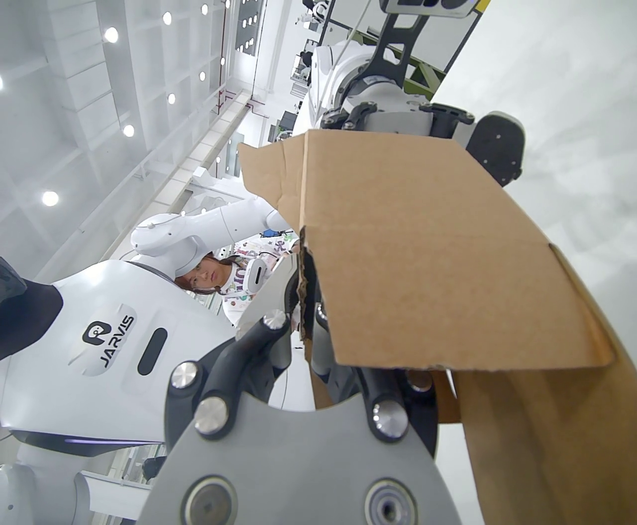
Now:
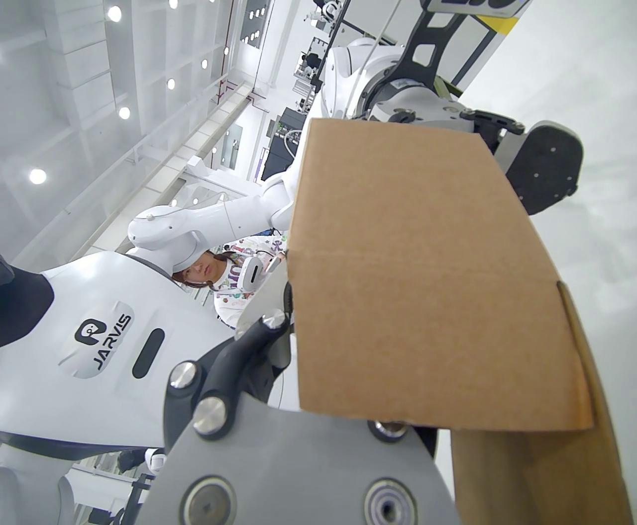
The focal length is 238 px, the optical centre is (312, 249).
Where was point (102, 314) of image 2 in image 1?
[107, 316]
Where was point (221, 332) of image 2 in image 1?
[222, 332]
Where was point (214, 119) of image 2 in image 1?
[216, 129]
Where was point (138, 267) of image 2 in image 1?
[141, 272]
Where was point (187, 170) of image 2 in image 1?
[193, 181]
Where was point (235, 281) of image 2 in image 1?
[240, 284]
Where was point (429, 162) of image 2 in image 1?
[348, 138]
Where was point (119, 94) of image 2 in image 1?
[122, 112]
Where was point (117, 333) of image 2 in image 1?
[121, 333]
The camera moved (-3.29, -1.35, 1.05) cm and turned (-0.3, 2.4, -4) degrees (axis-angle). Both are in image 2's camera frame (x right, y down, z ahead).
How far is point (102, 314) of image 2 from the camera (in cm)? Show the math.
Same point in image 1: (107, 316)
Lens distortion: too large to triangulate
Depth ≈ 30.2 cm
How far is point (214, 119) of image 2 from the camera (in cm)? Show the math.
Same point in image 1: (216, 129)
Lens distortion: small
Corrected for the turn = (216, 129) rotated by (0.3, -2.4, 4) degrees = (213, 118)
Disparity in x = 213 - 214 = -1 px, too small to triangulate
Depth ≈ 610.5 cm
